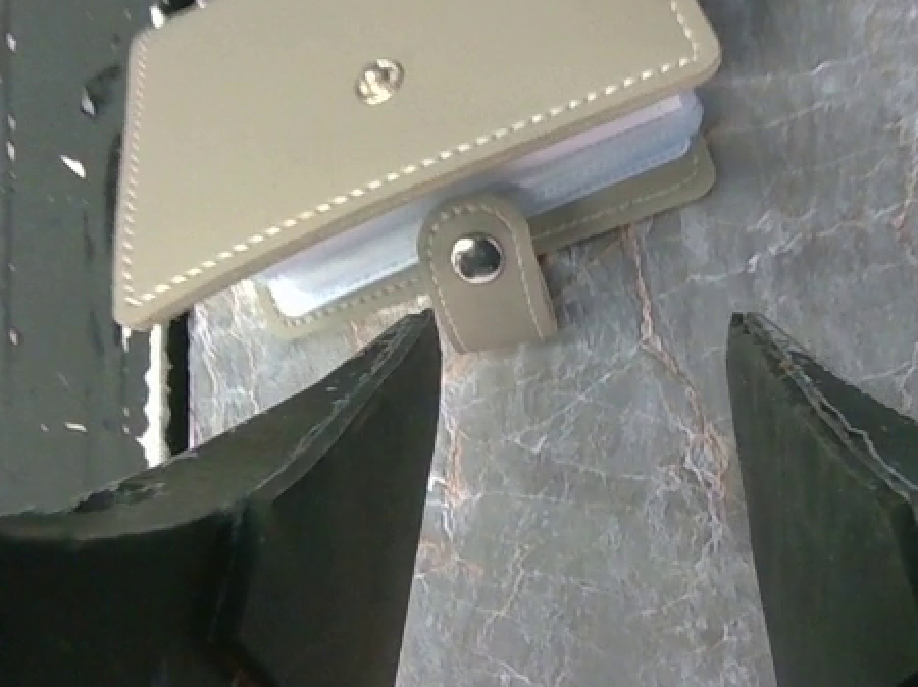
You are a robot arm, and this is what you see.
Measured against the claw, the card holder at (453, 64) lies left.
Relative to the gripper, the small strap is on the left.
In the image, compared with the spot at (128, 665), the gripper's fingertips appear higher.
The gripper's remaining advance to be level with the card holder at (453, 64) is 3 cm.
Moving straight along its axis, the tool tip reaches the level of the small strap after 2 cm.
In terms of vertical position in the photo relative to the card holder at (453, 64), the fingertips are further down.
